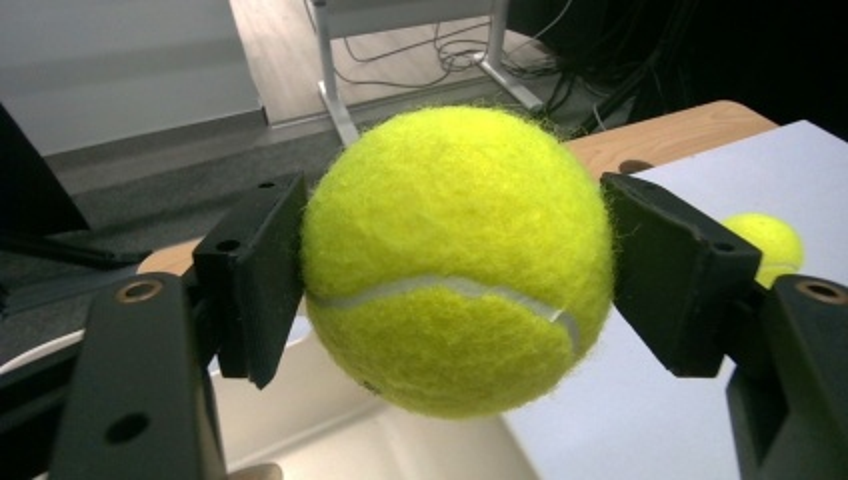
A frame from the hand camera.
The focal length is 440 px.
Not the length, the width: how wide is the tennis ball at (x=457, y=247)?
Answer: 6.9 centimetres
